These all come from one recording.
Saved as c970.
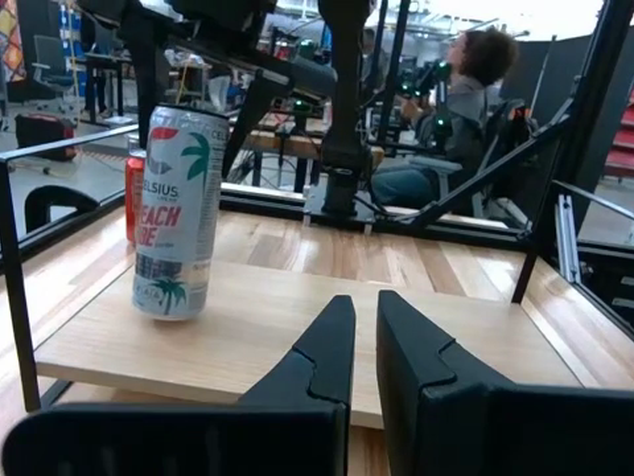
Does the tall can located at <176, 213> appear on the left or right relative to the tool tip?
left
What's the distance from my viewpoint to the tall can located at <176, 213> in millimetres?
299 millimetres
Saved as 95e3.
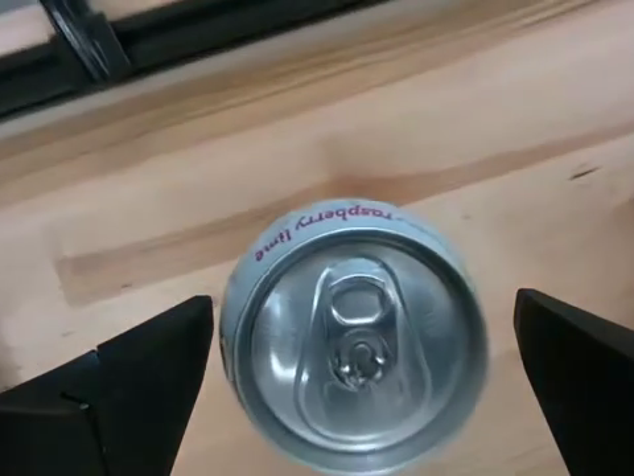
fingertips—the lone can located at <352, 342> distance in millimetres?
9 millimetres
